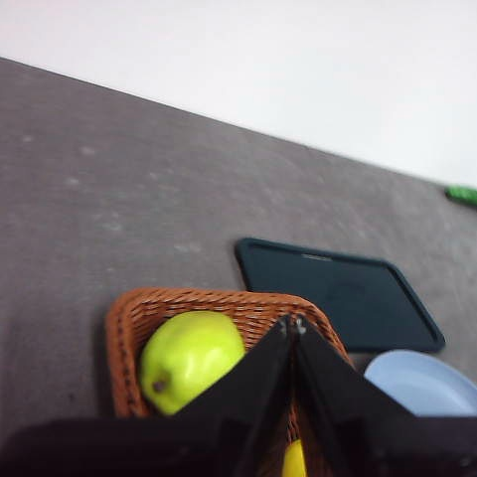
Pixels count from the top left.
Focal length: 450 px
- Left or right: which way must the jaws travel to line up with the basket @ x=127, y=329?
= left
- Along the gripper's forward direction, how far do the fingertips have left to the basket @ x=127, y=329? [centimetres] Roughly is fine. Number only.
= 15
